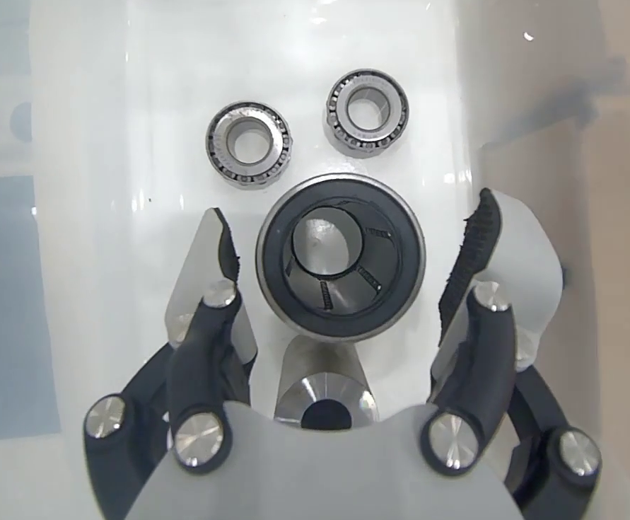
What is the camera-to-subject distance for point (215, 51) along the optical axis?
15.6cm

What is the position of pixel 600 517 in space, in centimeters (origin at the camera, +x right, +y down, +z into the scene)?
(9.9, 9.2, 11.4)

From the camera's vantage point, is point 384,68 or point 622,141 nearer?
point 622,141

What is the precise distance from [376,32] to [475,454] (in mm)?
177

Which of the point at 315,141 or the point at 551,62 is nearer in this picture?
the point at 551,62

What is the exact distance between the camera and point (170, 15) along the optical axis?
6.05 inches

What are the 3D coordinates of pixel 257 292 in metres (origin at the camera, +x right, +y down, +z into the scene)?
(-0.029, 0.015, 0.173)

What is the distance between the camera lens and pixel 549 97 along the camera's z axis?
0.352ft

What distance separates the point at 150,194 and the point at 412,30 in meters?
0.156

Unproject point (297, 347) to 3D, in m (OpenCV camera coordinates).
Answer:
(-0.009, 0.039, 0.162)

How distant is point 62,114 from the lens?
160 mm

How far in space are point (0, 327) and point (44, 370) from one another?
0.031m

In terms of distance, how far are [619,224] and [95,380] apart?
22.7 cm

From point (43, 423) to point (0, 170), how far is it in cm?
12.7

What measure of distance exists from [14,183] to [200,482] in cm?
18.1

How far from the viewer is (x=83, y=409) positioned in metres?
0.180

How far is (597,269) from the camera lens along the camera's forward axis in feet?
0.334

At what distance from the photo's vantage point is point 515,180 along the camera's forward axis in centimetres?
13.6

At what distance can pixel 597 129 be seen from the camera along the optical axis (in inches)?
3.57

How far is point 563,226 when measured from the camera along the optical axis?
113 millimetres

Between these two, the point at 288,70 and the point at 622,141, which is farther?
the point at 288,70
